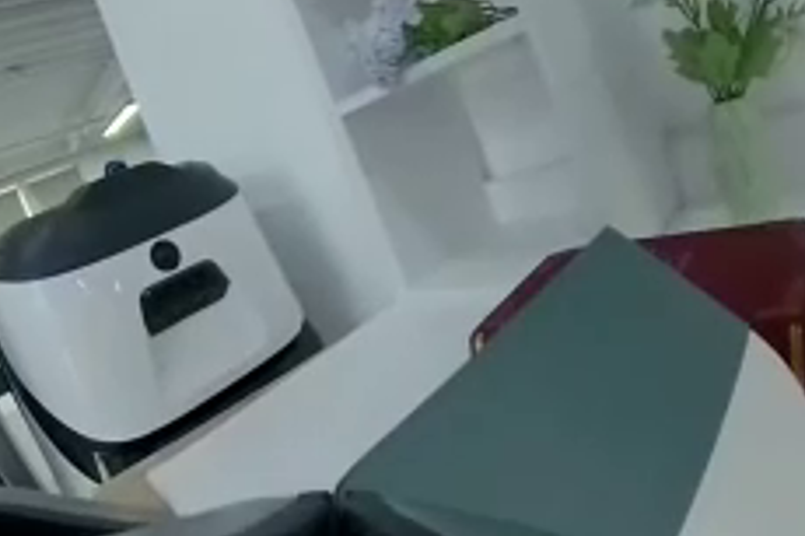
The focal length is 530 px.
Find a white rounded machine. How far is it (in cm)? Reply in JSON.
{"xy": [138, 303], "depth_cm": 82.3}
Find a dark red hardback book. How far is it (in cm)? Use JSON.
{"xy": [761, 271], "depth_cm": 27.9}
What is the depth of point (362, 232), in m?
1.062
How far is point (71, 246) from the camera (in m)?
0.795
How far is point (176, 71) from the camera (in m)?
1.361
